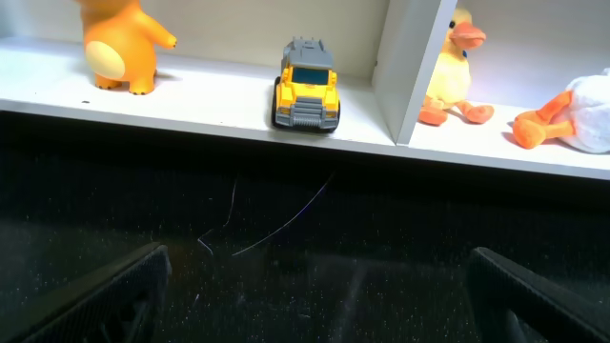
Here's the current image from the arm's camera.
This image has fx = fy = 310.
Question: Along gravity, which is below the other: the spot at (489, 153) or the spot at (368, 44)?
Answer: The spot at (489, 153).

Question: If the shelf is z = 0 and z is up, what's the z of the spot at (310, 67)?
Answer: 62 millimetres.

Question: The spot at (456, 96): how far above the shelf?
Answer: 27 millimetres.

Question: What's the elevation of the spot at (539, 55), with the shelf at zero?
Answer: 67 millimetres.

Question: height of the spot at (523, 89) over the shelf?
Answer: 24 millimetres.

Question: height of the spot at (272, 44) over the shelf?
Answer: 31 millimetres.

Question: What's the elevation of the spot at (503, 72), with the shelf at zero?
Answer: 42 millimetres.

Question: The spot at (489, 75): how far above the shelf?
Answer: 37 millimetres.

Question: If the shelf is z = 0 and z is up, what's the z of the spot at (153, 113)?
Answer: 0 millimetres.

